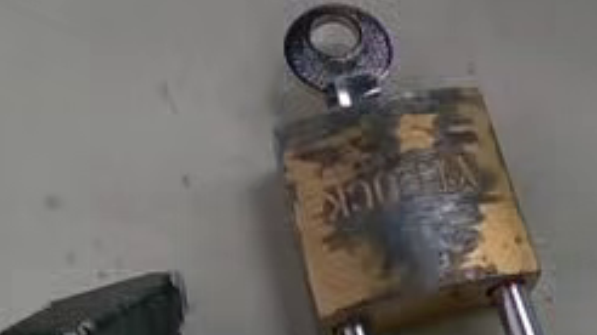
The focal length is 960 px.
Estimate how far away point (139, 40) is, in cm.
12.2
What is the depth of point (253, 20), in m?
0.123
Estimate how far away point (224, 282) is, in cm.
11.0
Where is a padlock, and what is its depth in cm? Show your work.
Pixel: (408, 219)
Edge pixels: (306, 274), (517, 204)
Apparent size = sqrt((517 - 306)^2 + (274 - 204)^2) = 222 px
Real size ≈ 2.4 cm
Depth = focal length * real size / apparent size = 960 * 2.4 / 222 = 10.4 cm
